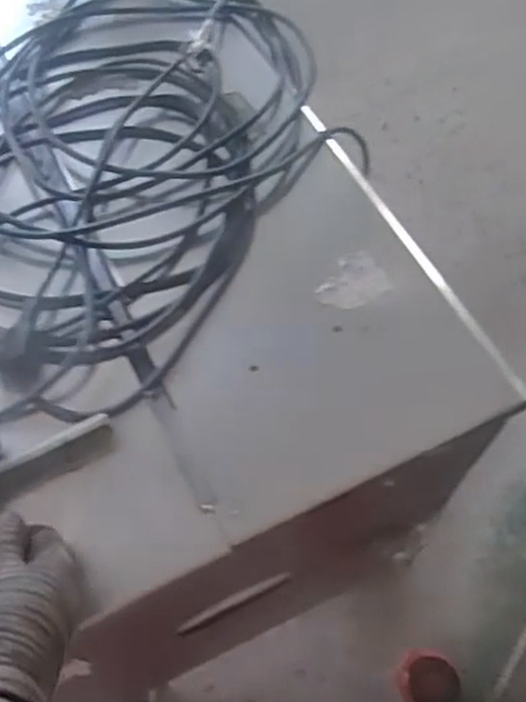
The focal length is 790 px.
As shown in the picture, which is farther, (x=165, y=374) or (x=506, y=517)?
(x=506, y=517)

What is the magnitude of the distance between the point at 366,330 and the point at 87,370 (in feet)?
0.794

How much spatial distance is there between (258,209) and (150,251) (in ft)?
0.393

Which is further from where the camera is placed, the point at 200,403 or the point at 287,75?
the point at 287,75

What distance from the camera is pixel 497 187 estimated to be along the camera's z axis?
5.401 feet

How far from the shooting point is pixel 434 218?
159.4 cm

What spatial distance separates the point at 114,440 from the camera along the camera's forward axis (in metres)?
0.655

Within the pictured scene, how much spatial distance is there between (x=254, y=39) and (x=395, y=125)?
916mm

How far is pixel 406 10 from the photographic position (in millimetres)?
1908

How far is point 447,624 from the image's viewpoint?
127.4 cm

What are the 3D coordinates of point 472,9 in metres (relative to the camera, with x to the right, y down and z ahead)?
(0.495, -0.814, 1.880)

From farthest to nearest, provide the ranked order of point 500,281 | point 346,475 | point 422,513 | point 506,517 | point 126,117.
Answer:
1. point 500,281
2. point 506,517
3. point 422,513
4. point 126,117
5. point 346,475

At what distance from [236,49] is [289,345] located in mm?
370

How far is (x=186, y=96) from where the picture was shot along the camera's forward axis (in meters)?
0.797

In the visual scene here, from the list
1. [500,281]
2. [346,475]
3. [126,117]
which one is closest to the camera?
[346,475]

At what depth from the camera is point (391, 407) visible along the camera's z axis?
0.668 meters

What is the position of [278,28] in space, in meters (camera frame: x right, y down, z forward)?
(0.018, -0.343, 0.816)

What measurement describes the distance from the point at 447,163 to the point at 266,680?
1039 mm

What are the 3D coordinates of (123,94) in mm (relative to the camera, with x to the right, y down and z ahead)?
(-147, -273, 806)

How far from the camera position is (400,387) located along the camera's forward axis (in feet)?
2.206

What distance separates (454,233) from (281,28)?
858mm

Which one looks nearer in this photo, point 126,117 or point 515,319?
point 126,117

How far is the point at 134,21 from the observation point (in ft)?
2.814
